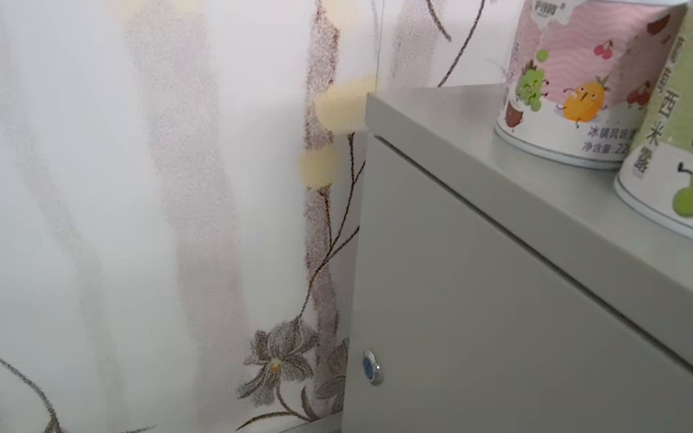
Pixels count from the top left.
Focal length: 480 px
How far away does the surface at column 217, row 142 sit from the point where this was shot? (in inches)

14.8 inches.

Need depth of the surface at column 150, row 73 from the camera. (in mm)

335 millimetres.

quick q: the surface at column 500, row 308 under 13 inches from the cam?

Yes.

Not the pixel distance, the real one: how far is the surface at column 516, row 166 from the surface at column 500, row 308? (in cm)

5.9 centimetres.

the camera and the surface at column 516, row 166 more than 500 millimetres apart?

No.

